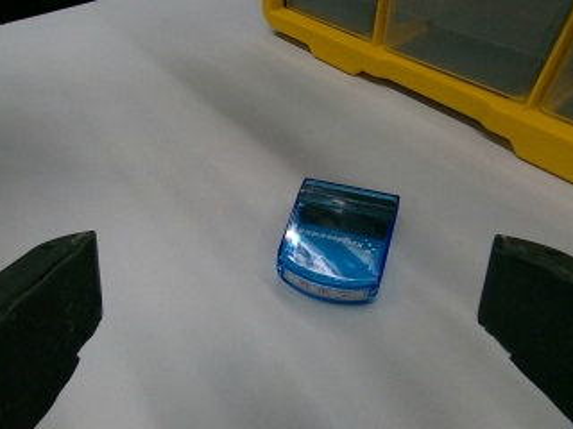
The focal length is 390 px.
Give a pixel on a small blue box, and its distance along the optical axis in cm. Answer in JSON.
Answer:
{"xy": [337, 242], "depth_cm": 18.1}

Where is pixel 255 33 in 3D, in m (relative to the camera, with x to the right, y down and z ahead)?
(-0.033, -0.187, 0.397)

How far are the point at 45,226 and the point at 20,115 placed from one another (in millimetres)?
147

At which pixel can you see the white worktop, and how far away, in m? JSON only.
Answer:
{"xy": [95, 134], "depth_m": 0.280}

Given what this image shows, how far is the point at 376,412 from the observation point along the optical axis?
15.0 centimetres

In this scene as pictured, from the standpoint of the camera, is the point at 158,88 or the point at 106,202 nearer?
the point at 106,202

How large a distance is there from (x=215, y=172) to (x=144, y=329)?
0.111 m

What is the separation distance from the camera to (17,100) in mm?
318

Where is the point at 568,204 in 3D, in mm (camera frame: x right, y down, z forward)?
(151, -5, 223)

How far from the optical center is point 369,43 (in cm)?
31.2

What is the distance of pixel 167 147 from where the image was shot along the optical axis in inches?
10.53

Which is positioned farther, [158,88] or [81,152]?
[158,88]

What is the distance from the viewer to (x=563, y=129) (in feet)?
0.752

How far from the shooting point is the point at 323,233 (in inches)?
7.26

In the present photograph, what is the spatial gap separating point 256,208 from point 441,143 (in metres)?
0.130

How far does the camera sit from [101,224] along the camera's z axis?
218 mm

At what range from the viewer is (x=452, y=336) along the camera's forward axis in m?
0.171

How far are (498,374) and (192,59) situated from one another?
33.7cm
